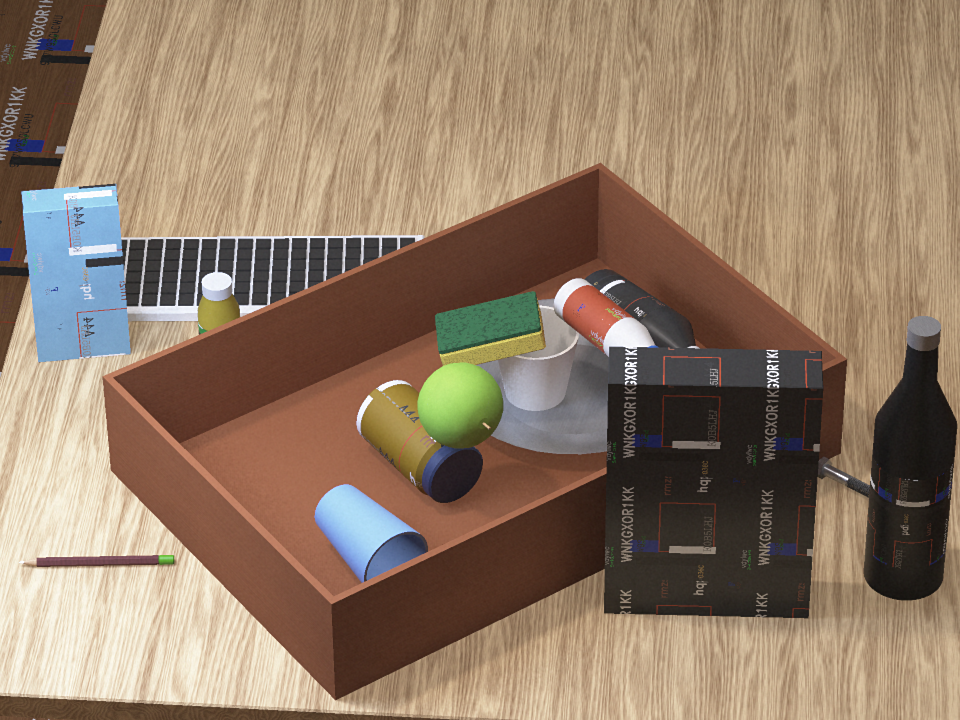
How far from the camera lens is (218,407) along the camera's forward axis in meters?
3.782

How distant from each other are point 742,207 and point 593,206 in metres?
0.203

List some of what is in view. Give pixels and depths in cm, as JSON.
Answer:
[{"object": "box", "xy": [76, 272], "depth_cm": 381.6}, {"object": "jar", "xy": [414, 446], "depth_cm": 367.7}]

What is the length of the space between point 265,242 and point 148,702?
0.680 meters

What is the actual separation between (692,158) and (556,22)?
0.304 m

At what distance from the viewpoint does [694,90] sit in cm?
425.1

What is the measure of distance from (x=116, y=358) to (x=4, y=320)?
45.17 inches

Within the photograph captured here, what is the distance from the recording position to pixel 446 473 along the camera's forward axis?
3669 millimetres

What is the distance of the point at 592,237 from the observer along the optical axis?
13.073 ft

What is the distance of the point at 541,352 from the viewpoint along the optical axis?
3.837 metres

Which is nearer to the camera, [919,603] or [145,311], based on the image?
[919,603]

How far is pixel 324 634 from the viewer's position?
3.458 meters

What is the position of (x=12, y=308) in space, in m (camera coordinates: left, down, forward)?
(0.618, -0.068, 5.024)

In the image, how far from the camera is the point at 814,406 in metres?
3.413

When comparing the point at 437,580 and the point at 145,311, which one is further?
the point at 145,311

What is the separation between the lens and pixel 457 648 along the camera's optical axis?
3547 millimetres

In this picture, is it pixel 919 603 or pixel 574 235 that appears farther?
pixel 574 235

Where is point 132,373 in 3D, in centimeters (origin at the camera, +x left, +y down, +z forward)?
(33.7, 1.3, 368.6)
